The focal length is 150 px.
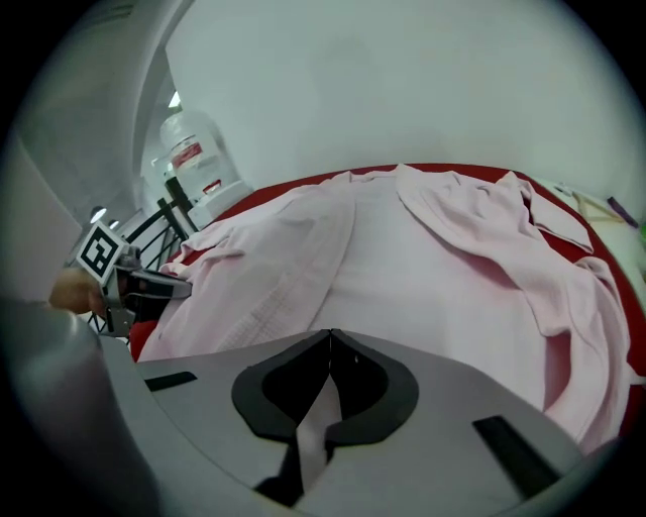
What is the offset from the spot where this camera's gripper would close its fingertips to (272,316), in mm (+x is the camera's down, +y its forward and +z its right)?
(4, 27, -47)

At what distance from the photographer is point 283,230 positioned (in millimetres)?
249

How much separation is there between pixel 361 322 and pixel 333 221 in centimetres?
15.8

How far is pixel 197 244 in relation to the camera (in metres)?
0.351

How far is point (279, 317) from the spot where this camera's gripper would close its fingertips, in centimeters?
4.7

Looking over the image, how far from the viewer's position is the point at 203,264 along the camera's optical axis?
223mm

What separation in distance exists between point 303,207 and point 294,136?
0.448 metres

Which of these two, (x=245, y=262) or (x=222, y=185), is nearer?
(x=245, y=262)

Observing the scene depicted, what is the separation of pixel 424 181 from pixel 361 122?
0.340 m

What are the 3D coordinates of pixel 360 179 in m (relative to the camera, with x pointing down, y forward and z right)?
(-0.211, 0.385, 0.085)

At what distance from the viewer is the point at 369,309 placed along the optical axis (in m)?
0.119

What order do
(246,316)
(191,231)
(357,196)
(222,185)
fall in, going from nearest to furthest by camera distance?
(246,316) → (357,196) → (222,185) → (191,231)

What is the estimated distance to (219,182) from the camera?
2.080ft

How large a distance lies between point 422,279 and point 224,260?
276 millimetres

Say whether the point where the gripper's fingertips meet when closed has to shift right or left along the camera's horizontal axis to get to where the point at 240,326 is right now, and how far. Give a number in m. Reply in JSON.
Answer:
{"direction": "left", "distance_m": 0.080}

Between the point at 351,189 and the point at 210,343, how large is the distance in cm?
36.9

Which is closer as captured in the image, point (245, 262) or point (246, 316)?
point (246, 316)

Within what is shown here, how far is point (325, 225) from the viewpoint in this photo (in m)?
0.226

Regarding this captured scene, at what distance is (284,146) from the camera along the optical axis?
55.8 cm

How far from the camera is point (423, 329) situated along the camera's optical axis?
0.312 ft

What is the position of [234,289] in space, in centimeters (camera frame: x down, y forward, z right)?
(4.1, 17.1, -11.9)

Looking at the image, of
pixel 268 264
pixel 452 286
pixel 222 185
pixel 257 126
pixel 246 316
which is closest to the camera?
pixel 452 286

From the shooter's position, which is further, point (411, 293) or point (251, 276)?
point (251, 276)

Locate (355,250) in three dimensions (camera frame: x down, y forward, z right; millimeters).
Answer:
(-7, 173, 30)

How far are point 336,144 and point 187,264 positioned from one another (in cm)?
61.2

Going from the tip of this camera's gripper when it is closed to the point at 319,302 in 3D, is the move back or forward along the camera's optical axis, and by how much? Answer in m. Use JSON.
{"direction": "forward", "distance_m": 0.028}

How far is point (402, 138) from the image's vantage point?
39.8 cm
